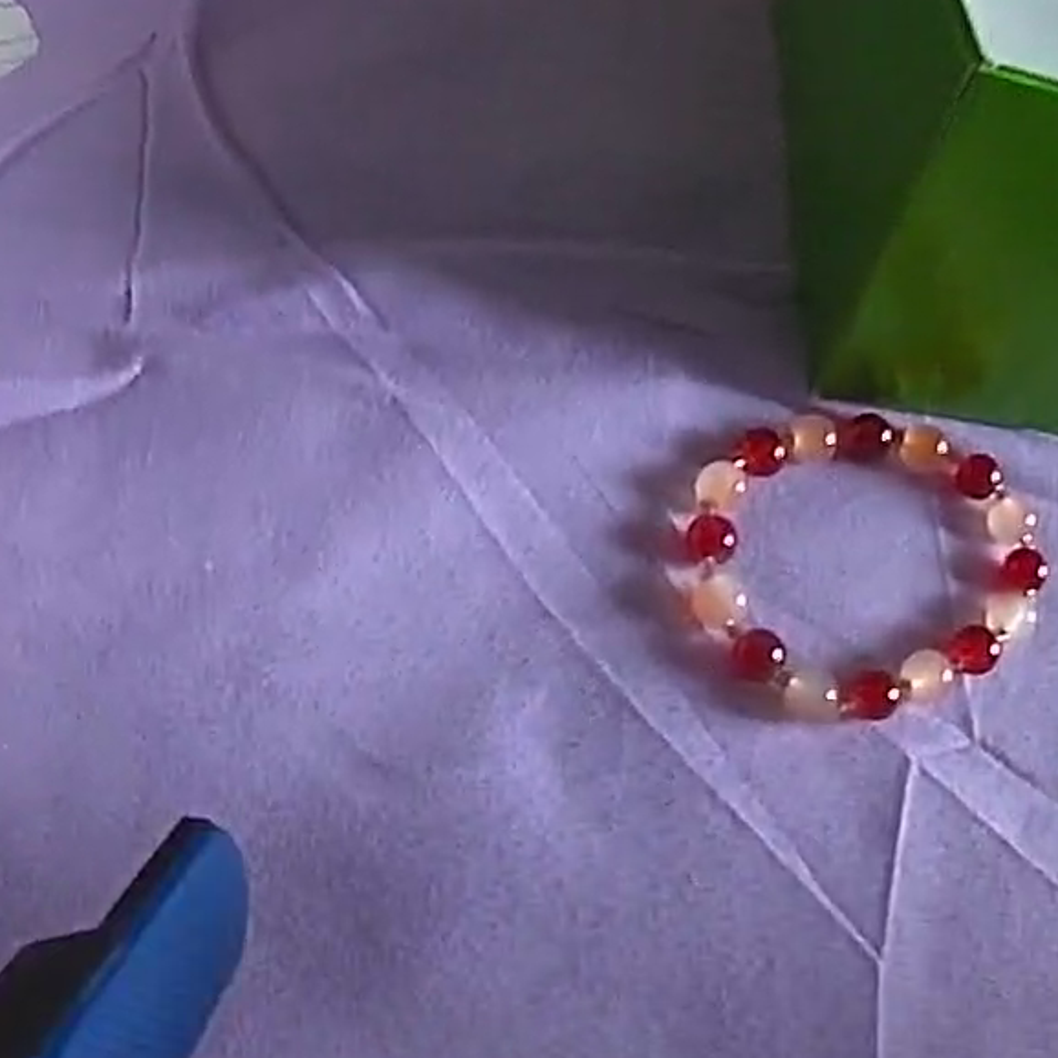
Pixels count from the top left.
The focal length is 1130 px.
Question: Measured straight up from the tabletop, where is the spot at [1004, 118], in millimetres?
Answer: 67 mm

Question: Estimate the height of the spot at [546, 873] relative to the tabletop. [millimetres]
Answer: 0 mm

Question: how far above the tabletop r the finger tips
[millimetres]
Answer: 19 mm

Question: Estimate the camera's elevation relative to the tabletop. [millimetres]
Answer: 147 mm

